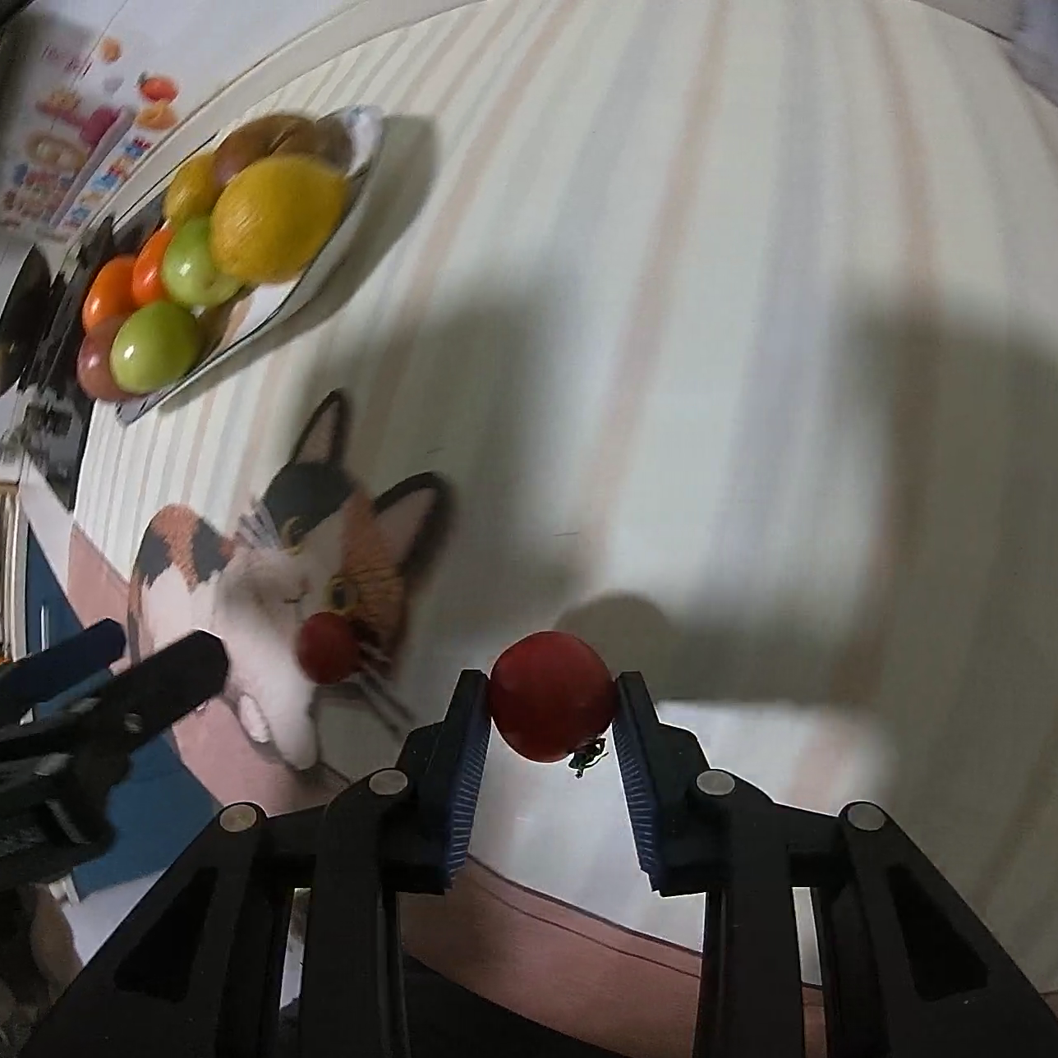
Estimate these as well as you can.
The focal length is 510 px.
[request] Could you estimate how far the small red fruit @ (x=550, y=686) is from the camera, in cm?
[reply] 10.8 centimetres.
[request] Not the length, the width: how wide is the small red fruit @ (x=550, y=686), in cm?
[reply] 2.9 centimetres.
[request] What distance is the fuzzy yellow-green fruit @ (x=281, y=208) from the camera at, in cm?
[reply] 14.4 centimetres.
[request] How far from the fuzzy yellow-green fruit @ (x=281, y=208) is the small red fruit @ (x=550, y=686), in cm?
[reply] 20.0 centimetres.
